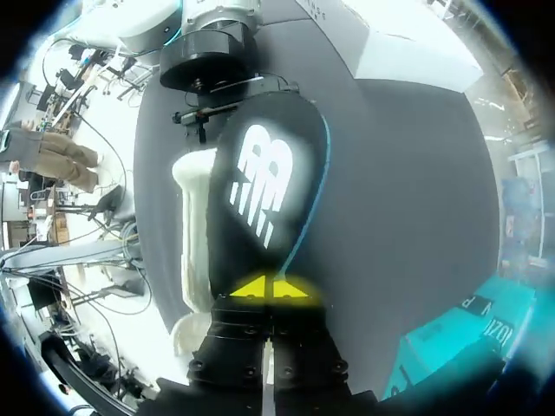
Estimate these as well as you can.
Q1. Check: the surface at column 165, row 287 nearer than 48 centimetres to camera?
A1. Yes.

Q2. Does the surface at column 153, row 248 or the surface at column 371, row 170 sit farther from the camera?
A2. Probably the surface at column 153, row 248.

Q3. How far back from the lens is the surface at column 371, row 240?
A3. Roughly 19.5 centimetres.

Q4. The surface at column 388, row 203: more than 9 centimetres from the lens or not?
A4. Yes.

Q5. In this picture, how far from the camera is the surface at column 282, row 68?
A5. Its depth is about 21.5 centimetres.

